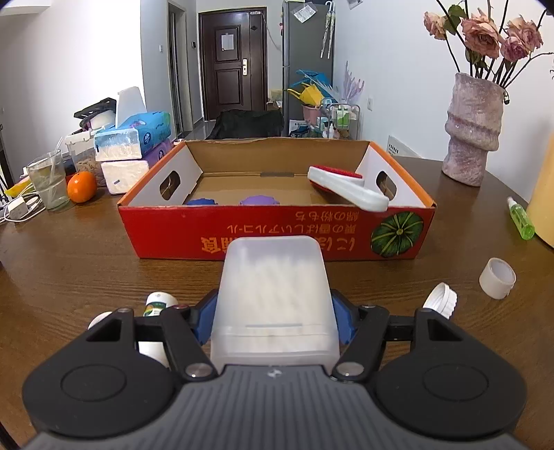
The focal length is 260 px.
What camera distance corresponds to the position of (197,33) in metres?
3.359

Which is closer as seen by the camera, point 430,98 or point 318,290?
point 318,290

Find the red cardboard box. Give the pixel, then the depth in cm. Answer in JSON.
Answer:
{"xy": [277, 227], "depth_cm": 23.9}

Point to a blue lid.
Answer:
(201,201)

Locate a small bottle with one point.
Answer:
(158, 305)

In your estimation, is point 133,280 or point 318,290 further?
point 133,280

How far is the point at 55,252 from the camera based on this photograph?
0.277 metres

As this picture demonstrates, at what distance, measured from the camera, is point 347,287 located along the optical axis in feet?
0.787

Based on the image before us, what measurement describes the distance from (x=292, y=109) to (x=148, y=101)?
5.337 feet

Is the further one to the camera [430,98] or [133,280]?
[430,98]

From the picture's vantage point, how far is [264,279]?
115mm

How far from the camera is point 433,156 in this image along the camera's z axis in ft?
3.158

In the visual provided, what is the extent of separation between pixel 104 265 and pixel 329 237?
26.0 cm

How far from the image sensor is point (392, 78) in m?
1.223

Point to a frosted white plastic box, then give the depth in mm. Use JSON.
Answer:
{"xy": [274, 298], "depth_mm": 107}

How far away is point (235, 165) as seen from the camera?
1.437 feet

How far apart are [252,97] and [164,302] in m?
4.675

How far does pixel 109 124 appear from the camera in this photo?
1.295 ft

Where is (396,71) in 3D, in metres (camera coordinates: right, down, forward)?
(0.689, -0.914, 1.156)

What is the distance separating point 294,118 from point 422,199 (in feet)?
9.407

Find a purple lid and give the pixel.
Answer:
(260, 200)

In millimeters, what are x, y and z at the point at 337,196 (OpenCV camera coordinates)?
(95, -54, 389)

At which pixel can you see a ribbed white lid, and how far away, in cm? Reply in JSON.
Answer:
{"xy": [441, 299], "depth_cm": 17.4}
